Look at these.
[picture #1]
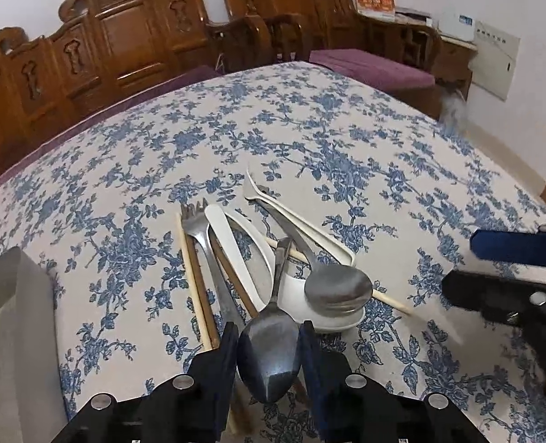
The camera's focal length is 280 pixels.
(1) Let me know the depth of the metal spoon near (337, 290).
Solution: 170 millimetres
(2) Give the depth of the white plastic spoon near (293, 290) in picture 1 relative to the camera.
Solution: 187 millimetres
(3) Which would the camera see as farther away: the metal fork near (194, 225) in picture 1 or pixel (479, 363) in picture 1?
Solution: the metal fork near (194, 225) in picture 1
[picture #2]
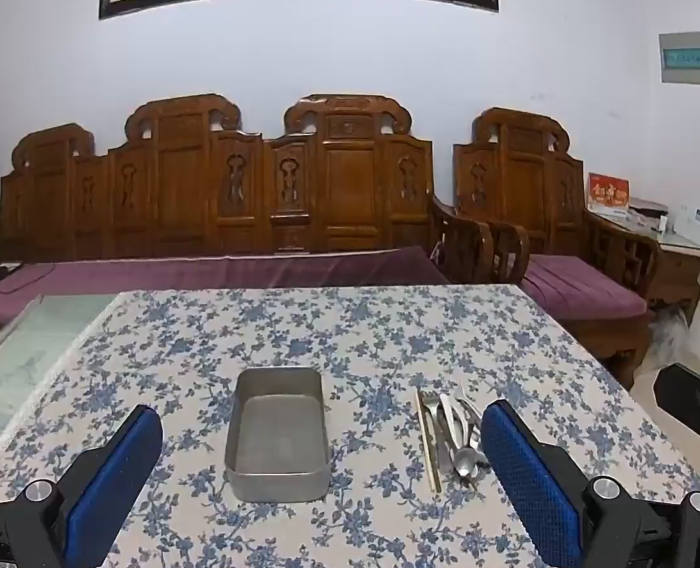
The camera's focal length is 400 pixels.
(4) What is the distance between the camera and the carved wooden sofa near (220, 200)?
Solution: 1535 millimetres
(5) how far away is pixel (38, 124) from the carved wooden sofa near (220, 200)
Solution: 1089 millimetres
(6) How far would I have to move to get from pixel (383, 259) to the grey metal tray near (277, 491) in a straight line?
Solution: 1191 millimetres
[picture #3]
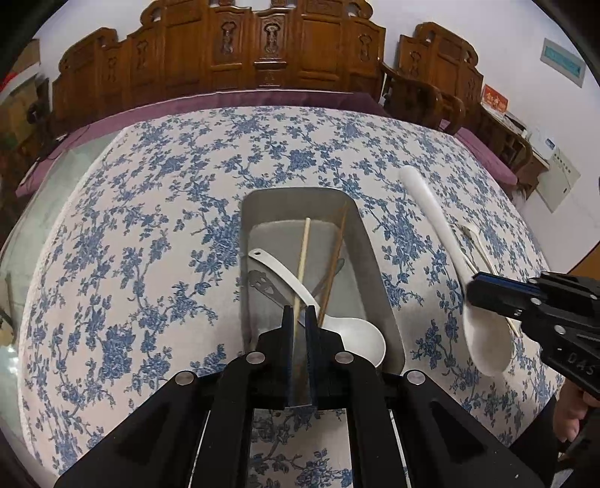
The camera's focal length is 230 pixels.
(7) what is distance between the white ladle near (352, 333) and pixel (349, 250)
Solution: 103 millimetres
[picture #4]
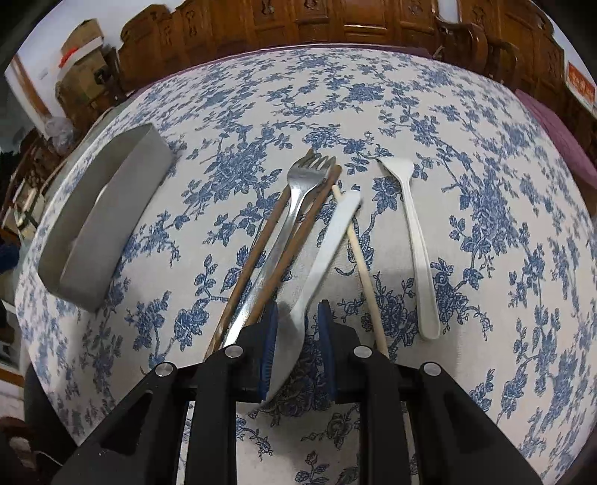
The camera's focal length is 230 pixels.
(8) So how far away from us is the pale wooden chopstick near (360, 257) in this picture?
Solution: 138 millimetres
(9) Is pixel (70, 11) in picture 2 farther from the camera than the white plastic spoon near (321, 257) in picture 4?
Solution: yes
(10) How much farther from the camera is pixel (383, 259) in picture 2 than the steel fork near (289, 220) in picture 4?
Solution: 1366 millimetres
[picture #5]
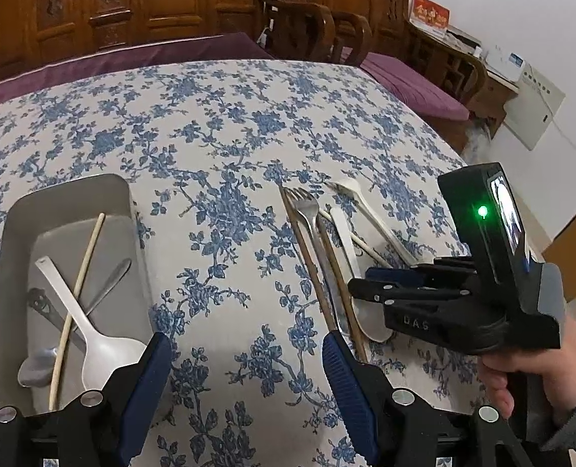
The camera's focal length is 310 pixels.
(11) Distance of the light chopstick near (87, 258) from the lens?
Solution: 235 millimetres
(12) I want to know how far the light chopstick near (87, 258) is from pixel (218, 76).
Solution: 439 millimetres
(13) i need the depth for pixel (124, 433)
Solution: 57 millimetres
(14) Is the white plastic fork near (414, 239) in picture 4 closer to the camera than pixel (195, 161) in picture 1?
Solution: yes
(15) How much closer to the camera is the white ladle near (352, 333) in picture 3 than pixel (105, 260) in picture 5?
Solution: 41 millimetres
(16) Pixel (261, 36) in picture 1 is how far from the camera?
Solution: 617 millimetres
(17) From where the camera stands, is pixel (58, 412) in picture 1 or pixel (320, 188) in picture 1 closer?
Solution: pixel (58, 412) in picture 1
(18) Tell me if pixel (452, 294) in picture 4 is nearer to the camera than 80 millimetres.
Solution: no
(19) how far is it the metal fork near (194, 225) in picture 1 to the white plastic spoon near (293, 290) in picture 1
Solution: 96 millimetres
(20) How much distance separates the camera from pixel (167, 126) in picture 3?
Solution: 428 millimetres
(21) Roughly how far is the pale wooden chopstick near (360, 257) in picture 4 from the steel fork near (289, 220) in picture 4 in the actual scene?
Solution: 53 millimetres
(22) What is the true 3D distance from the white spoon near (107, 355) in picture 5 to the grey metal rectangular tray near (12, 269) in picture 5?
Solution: 119 millimetres
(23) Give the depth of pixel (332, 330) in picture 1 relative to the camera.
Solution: 155 millimetres
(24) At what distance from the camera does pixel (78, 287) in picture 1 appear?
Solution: 205 millimetres
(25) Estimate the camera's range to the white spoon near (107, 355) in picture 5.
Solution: 179 millimetres
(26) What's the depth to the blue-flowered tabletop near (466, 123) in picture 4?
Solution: 190 millimetres
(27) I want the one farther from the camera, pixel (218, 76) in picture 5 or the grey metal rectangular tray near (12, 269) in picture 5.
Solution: pixel (218, 76) in picture 5
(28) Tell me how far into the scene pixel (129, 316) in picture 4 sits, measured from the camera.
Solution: 148 millimetres
